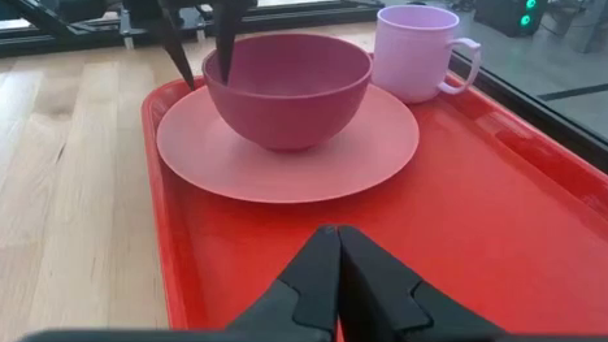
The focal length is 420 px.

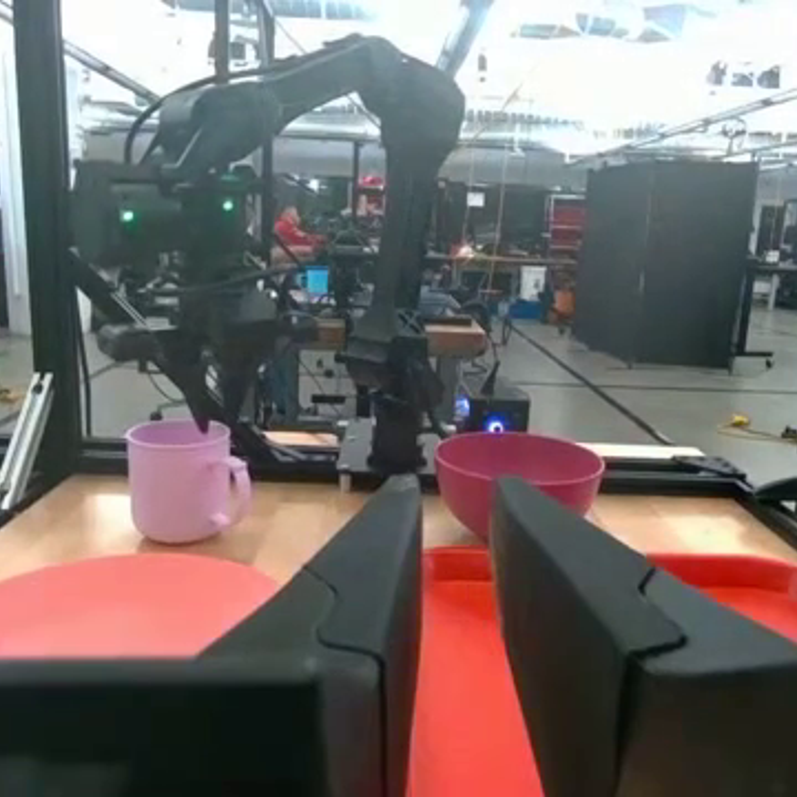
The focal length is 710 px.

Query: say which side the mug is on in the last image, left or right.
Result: left
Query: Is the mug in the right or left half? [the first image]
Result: right
